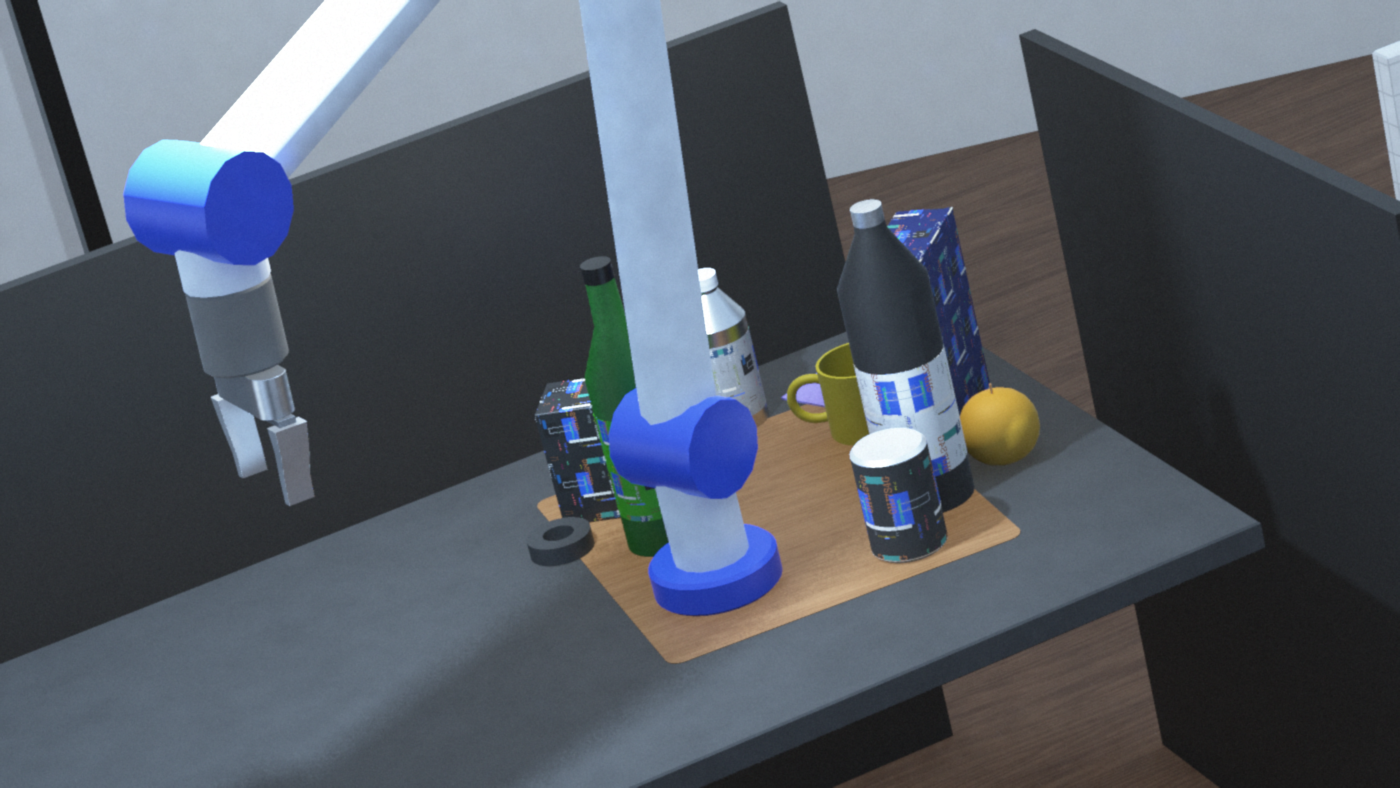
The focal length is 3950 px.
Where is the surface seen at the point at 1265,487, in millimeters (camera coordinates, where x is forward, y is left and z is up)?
(4076, -583, -96)

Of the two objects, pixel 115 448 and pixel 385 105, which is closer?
pixel 115 448

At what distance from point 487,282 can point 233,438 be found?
3.135 feet

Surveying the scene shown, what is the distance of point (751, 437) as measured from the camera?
3.709 meters

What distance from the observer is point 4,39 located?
6.271 metres

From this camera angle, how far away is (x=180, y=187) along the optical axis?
3218 millimetres

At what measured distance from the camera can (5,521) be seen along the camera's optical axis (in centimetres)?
416.5

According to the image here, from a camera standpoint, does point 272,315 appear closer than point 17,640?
Yes

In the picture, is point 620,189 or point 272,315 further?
point 620,189

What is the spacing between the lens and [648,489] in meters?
3.834

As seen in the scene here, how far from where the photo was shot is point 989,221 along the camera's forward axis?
6.125 metres

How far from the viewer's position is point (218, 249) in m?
3.211

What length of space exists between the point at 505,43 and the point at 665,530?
2.573 meters

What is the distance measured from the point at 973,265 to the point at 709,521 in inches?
91.68

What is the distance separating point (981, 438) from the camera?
12.602 feet

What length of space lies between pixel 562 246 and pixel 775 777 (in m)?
0.731

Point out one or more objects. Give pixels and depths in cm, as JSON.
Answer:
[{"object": "bottle", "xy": [901, 348], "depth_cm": 373.9}, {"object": "box", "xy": [575, 452], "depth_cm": 393.4}]

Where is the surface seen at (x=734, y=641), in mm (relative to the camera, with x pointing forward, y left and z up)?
(3671, -32, -230)
